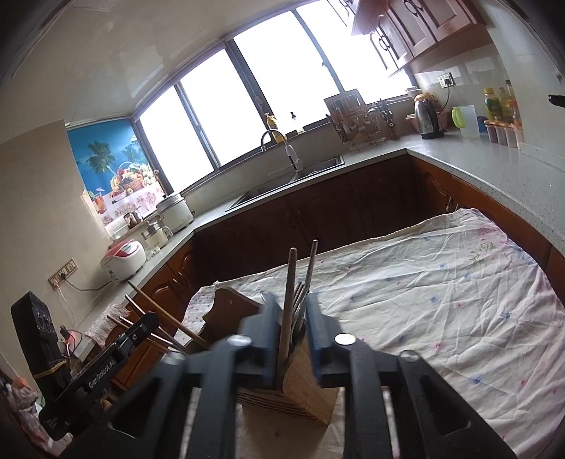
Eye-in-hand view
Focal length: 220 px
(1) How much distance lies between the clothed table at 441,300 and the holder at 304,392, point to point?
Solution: 0.232 metres
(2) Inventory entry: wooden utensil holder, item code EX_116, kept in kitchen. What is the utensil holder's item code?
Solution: EX_116
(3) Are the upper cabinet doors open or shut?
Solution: Shut
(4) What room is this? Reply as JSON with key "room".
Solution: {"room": "kitchen"}
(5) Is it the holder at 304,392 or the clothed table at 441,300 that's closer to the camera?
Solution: the holder
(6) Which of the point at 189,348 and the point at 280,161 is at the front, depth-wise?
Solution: the point at 189,348
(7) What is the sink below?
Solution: The sink is below the windows.
